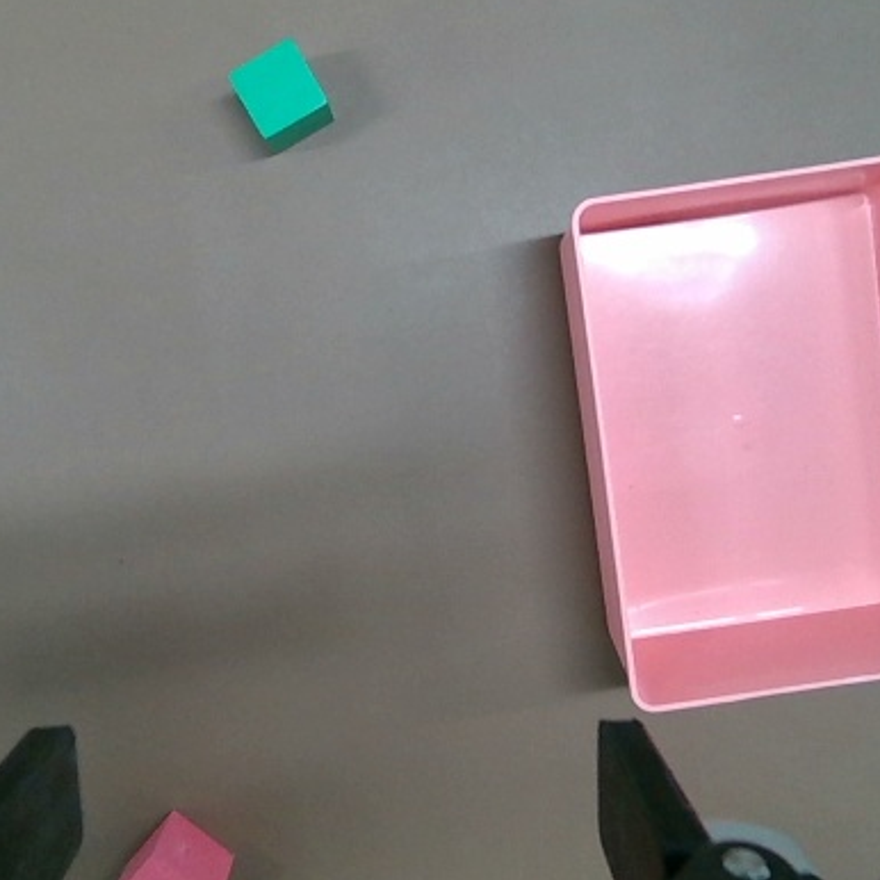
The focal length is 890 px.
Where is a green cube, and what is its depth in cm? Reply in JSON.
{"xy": [279, 90], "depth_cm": 56.8}
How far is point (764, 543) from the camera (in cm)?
64.1
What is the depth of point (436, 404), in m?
0.634
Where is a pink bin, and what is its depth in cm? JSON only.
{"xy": [780, 329], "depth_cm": 62.6}
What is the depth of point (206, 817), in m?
0.667
